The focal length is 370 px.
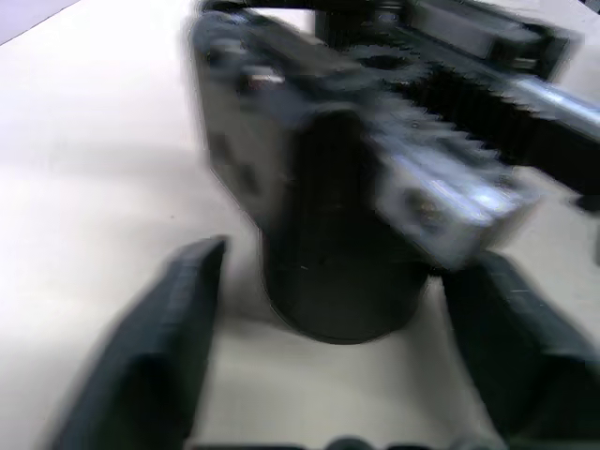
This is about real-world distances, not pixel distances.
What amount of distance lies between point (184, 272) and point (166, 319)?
0.01 metres

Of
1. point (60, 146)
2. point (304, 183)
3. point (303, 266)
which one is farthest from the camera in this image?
point (60, 146)

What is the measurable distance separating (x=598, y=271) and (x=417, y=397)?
0.07m

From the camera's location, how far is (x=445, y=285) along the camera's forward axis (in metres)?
0.08

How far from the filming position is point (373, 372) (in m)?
0.09

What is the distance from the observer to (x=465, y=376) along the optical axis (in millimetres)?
85

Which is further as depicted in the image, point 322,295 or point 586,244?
point 586,244

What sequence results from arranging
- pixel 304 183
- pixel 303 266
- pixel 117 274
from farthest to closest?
pixel 117 274, pixel 303 266, pixel 304 183

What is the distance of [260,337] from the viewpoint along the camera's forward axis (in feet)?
0.30

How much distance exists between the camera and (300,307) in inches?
3.26

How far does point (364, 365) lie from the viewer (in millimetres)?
87

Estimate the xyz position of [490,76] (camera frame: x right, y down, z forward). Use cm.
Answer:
(3.2, -2.5, 6.1)

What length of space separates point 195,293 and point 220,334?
2.8 cm

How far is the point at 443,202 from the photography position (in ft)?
0.17

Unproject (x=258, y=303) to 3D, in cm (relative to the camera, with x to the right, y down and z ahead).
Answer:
(-1.1, 2.1, 9.8)

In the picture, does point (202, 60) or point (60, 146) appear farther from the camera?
point (60, 146)

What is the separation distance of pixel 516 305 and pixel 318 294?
0.122 feet

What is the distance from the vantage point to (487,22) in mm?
64

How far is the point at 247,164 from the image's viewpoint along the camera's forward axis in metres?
0.06

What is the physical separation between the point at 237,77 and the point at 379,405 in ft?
0.24

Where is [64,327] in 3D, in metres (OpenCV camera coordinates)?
(-0.058, 0.025, 0.090)

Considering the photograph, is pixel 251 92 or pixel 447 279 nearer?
pixel 251 92

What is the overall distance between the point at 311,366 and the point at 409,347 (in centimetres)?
2.4
